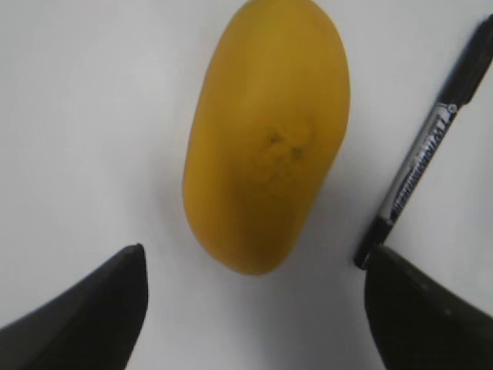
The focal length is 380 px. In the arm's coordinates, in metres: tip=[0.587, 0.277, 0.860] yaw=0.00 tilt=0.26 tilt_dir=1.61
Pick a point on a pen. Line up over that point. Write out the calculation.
Pen: pixel (464, 80)
Going straight down, the gripper lands at: (254, 248)
Gap right in the picture: about 0.101 m
Gap up in the picture: about 0.072 m
Picture right, in the arm's axes = (cos(yaw), sin(yaw)) = (cos(0.00), sin(0.00)) = (1.000, 0.000)
Picture up, in the arm's axes = (-sin(yaw), cos(yaw)) = (0.000, 1.000)
Move = gap right * picture right + gap up * picture up = 0.101 * (1.000, 0.000) + 0.072 * (0.000, 1.000) = (0.101, 0.072) m
Goal = tip + move = (0.587, 0.277) + (0.101, 0.072) = (0.688, 0.349) m
Distance to move = sqrt(0.101^2 + 0.072^2) = 0.124 m
Lined up before moving (within 0.02 m)? 0.124 >= 0.02, so no
